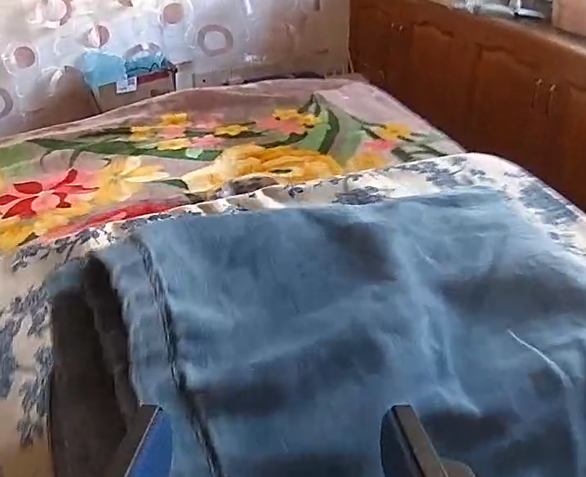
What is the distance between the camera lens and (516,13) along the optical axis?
156.1 cm

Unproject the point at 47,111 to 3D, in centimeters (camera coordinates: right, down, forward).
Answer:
(-93.4, -51.1, 175.1)

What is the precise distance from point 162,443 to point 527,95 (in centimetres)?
162.0

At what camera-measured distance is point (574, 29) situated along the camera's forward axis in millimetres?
1416

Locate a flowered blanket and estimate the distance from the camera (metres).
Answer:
[125,163], 1.047 metres

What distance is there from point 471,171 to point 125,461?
41.7 cm

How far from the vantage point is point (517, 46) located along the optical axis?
141.3cm

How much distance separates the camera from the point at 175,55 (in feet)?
6.186

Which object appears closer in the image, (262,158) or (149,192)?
(149,192)

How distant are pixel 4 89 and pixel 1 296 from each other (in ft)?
5.627

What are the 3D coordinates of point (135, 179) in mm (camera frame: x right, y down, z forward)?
(-317, -125, 993)

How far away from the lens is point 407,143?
3.828 feet

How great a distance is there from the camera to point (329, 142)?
116.0cm

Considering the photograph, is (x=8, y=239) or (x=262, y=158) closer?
(x=8, y=239)

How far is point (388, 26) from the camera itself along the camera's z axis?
1.906m

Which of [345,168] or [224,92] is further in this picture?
[224,92]

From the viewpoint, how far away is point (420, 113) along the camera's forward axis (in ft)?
6.225
